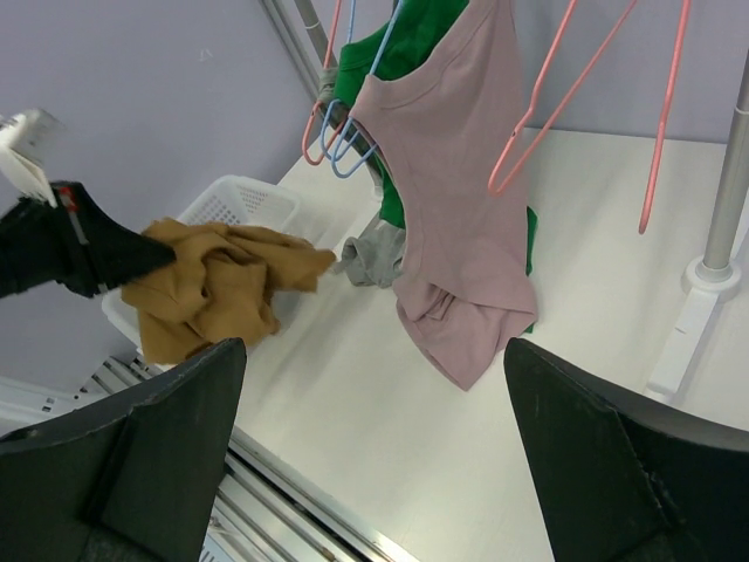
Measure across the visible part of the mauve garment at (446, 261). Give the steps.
Real size: about 39.3 cm
Edges: (433, 52), (454, 381)
Size in the image = sqrt((454 - 433)^2 + (381 - 52)^2) = 330 px
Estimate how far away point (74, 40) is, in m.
0.70
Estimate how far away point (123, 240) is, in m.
0.42
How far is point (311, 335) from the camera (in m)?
0.74
